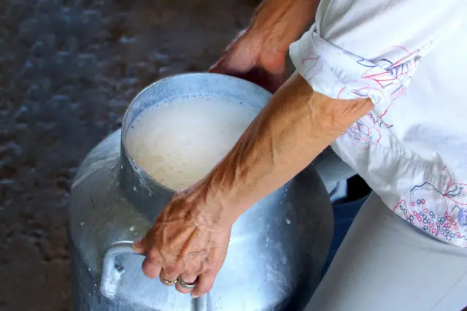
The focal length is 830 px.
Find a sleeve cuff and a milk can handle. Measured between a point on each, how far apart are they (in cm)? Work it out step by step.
Sleeve cuff: pixel (349, 71), depth ≈ 88.5 cm
Milk can handle: pixel (112, 267), depth ≈ 110.9 cm
Gap across the image ≈ 37.2 cm
Depth gap = 110.9 - 88.5 = 22.4 cm
Total distance = √(gap across the image² + depth gap²) = √(37.2² + 22.4²) = 43.4 cm
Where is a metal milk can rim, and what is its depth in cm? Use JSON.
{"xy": [141, 104], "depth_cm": 118.3}
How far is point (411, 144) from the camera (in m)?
1.03
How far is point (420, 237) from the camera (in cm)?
108.4
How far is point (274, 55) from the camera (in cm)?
127.9
